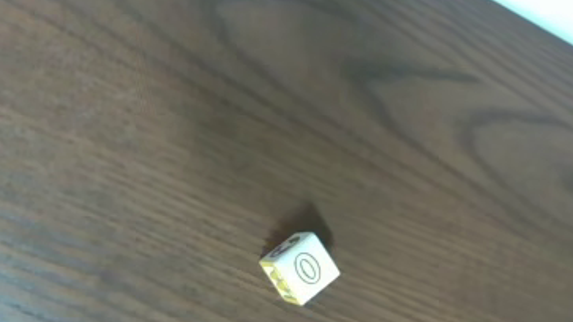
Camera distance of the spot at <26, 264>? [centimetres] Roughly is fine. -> 26
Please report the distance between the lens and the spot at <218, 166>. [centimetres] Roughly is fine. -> 31
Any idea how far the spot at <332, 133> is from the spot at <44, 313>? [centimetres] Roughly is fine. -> 21
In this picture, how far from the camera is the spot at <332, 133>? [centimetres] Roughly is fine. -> 34
